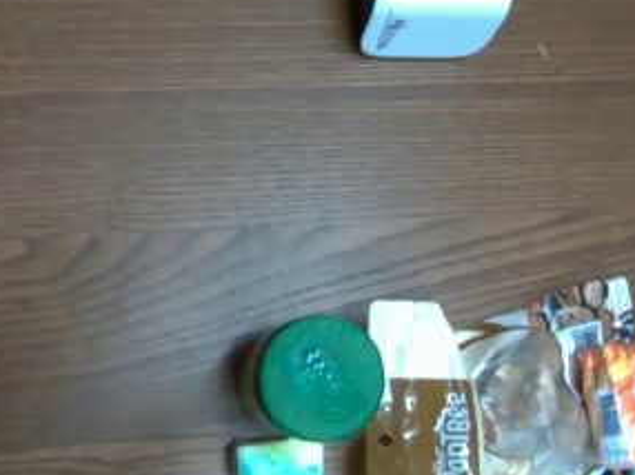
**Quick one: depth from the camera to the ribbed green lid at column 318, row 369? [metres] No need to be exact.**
It's roughly 0.37 metres from the lens.

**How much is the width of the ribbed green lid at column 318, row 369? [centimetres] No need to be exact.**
Looks like 7 centimetres.

